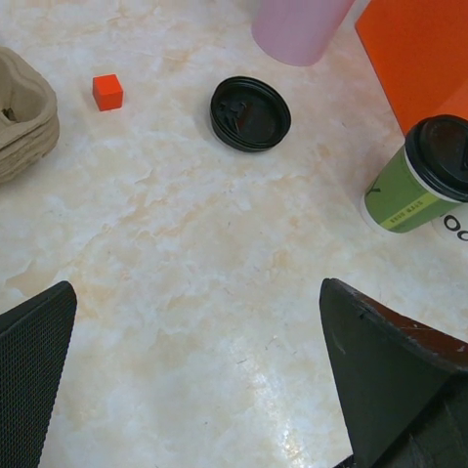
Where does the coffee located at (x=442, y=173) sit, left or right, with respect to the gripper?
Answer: Right.
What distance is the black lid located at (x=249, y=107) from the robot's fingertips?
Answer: About 37.4 centimeters.
